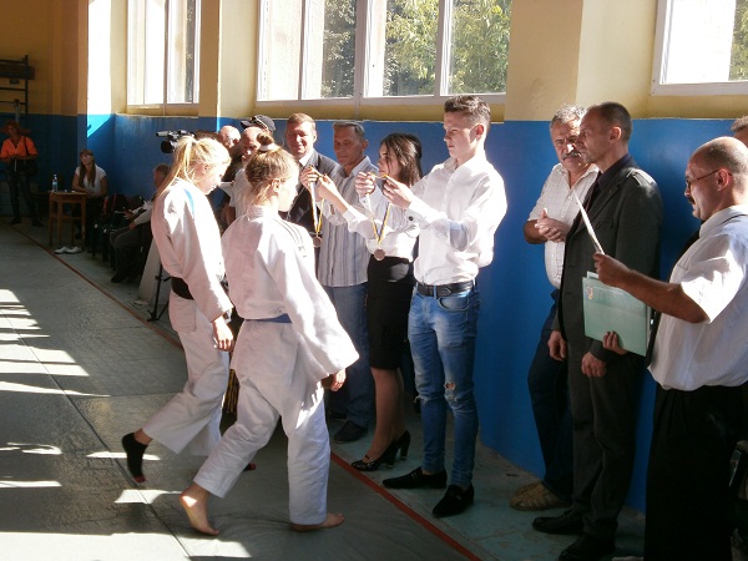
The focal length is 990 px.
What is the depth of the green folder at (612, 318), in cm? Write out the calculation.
Edge pixels: (587, 272), (646, 356)
Real size ~ 34.4 cm
Size in the image = sqrt((646 - 587)**2 + (356 - 272)**2) = 103 px
Depth = focal length * real size / size in the image = 990 * 34.4 / 103 = 330.6 cm
